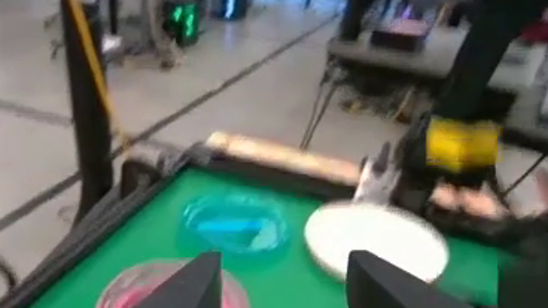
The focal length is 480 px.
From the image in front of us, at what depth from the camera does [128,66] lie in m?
4.437

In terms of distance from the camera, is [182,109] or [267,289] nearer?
[267,289]

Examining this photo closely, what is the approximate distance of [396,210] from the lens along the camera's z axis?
0.758m

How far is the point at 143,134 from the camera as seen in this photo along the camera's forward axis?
3123 millimetres

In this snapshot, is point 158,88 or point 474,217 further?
point 158,88

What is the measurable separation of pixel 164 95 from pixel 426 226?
3.332m

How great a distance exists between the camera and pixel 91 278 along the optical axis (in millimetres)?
528

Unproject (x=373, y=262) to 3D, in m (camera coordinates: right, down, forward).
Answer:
(0.020, 0.022, 0.097)

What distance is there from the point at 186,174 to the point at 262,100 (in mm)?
3226

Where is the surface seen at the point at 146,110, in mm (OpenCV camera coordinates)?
(-928, -311, 3484)

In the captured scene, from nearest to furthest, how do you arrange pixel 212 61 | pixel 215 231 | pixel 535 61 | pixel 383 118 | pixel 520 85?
pixel 215 231 → pixel 520 85 → pixel 535 61 → pixel 383 118 → pixel 212 61

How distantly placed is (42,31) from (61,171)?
10.587 ft

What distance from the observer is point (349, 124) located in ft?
12.240

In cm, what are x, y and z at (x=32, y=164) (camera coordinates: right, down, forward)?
(-133.3, 5.5, 256.2)

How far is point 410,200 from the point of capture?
30.38 inches

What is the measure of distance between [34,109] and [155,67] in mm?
1427

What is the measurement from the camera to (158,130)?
320.1cm

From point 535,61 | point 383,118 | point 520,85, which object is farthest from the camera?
point 383,118

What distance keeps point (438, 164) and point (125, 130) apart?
2713mm

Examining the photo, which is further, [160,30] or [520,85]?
[160,30]

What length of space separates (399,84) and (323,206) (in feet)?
1.771

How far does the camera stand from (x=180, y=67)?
4564 mm

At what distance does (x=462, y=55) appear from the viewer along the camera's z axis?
0.580 meters
